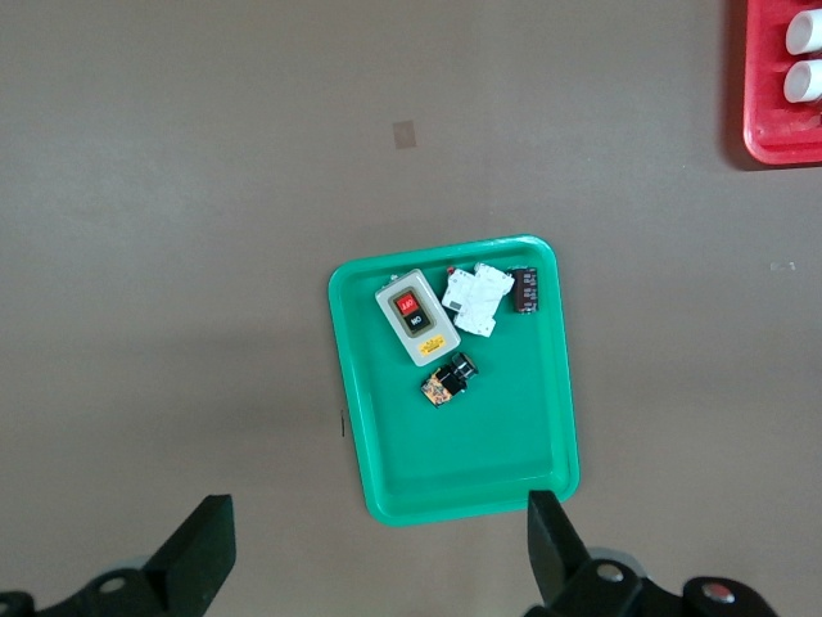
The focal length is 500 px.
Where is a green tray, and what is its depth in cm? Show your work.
Pixel: (469, 456)
Edges: (438, 248), (478, 514)
Size in pixels = √((478 − 438)² + (514 − 248)²) = 269 px
Physical size ≈ 32.8 cm
Depth = focal length × physical size ÷ size in pixels = 500 × 32.8 ÷ 269 = 61.0 cm
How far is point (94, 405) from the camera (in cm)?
61.5
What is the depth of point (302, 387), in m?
0.61
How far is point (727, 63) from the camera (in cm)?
54.1
